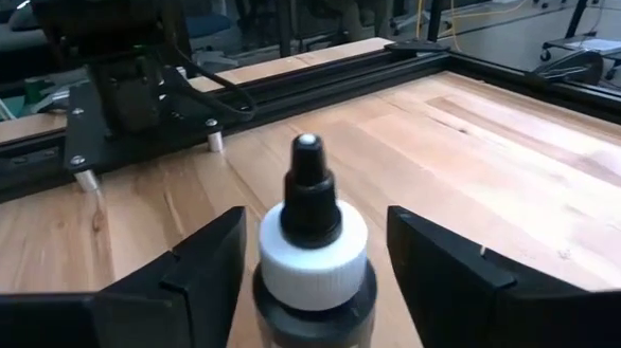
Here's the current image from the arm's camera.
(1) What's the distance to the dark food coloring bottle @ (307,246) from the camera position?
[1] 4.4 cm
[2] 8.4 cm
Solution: [2] 8.4 cm
